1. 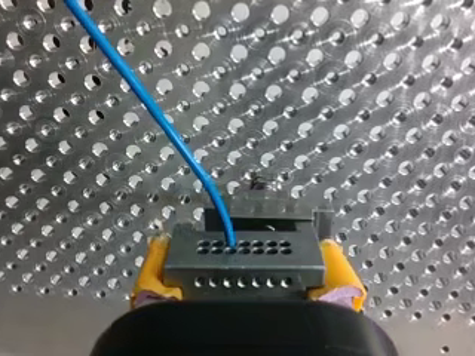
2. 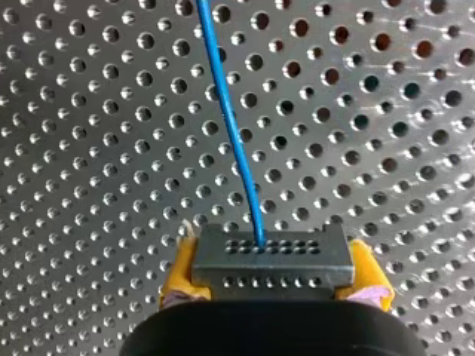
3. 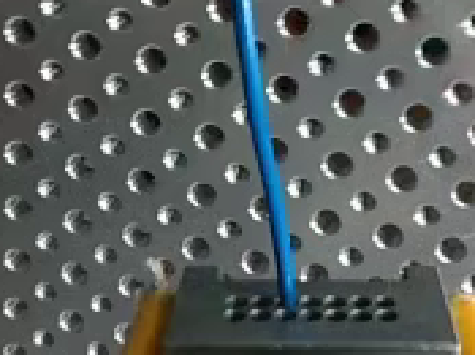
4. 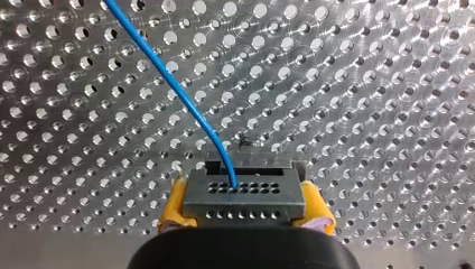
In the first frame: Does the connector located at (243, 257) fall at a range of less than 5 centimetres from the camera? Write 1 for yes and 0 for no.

0

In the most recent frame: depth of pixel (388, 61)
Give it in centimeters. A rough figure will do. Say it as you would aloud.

Twenty-four centimetres.

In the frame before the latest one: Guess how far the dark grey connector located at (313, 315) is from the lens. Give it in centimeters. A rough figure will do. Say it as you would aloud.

Twelve centimetres.

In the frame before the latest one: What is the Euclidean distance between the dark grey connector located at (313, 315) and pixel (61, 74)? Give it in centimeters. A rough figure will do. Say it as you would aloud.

Sixteen centimetres.

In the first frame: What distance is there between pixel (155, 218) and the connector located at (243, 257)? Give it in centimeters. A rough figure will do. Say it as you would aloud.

Eighteen centimetres.

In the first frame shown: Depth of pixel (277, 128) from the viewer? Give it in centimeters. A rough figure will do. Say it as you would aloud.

Twenty-six centimetres.

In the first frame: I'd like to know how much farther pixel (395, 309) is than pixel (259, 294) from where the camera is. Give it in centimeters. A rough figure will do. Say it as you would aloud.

Nineteen centimetres.

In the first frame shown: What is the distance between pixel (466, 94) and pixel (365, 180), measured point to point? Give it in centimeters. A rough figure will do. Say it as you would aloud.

Seven centimetres.

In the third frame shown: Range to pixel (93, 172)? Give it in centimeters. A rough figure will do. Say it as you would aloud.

Twenty-seven centimetres.

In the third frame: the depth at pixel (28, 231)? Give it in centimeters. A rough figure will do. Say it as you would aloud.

Twenty-eight centimetres.

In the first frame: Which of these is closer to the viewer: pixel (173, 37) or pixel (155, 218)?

Pixel (173, 37).

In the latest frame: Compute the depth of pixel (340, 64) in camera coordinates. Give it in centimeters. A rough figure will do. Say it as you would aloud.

Twenty-four centimetres.

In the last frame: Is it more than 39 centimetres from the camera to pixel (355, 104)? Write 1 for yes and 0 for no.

0

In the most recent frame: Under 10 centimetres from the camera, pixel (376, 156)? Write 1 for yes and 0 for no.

0

